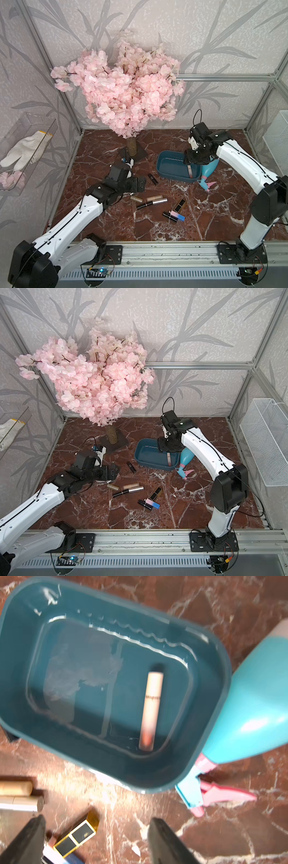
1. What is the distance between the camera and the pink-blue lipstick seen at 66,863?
Approx. 26.7 cm
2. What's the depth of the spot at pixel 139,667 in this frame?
Approx. 24.5 cm
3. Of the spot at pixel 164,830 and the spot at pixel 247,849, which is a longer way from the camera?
The spot at pixel 247,849
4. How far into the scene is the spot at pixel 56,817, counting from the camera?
Approx. 27.7 cm
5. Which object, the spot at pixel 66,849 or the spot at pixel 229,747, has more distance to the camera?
The spot at pixel 66,849
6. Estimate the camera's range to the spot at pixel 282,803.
Approx. 28.8 cm
